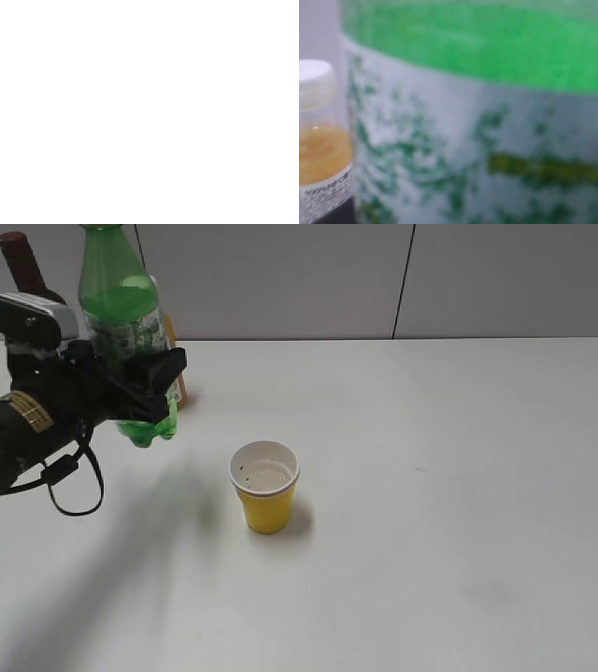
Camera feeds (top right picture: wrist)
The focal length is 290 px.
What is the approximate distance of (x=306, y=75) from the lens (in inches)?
6.94

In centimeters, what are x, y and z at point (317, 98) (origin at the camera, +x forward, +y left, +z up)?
(17.8, 7.7, 0.8)

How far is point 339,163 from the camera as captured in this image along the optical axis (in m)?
0.198

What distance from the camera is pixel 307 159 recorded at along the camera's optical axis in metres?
0.186

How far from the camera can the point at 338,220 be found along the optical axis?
0.249 feet

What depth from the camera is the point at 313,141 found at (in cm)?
18.7

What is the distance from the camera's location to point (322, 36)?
1.128 ft

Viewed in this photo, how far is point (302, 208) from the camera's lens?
0.645 feet

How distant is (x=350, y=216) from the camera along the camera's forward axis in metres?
0.079

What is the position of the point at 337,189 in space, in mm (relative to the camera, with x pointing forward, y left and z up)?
(203, 74, -51)

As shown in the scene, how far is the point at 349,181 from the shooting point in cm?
21.2
